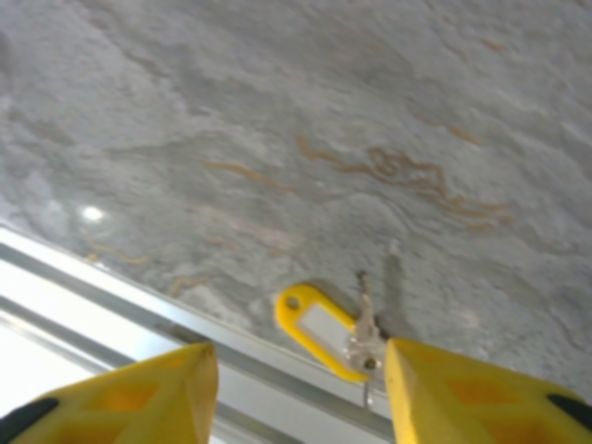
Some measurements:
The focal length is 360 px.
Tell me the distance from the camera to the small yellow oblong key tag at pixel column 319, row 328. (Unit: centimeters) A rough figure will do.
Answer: 14 cm
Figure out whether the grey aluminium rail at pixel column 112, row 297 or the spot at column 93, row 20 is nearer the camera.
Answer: the spot at column 93, row 20
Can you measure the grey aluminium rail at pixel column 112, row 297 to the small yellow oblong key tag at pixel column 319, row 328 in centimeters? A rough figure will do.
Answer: 10 cm
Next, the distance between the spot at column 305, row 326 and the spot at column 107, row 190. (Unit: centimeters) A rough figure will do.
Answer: 10 cm
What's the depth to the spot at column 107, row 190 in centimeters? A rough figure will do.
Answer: 16 cm
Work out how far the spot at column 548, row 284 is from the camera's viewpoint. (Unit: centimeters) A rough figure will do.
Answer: 12 cm
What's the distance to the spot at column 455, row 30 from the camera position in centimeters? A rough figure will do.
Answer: 11 cm
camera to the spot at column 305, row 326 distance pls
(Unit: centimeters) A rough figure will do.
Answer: 15 cm
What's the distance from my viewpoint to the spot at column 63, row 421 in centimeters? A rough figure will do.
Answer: 6 cm
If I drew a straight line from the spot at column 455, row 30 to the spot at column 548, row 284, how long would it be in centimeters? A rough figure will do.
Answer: 9 cm
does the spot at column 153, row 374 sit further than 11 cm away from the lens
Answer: no
